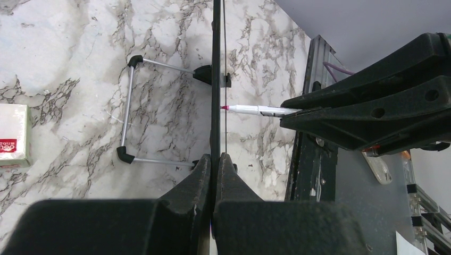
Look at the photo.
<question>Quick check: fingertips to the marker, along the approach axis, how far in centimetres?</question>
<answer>approximately 7.3 cm</answer>
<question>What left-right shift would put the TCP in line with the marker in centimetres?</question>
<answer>right by 3.5 cm</answer>
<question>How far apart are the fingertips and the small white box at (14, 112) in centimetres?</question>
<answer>approximately 20.4 cm</answer>
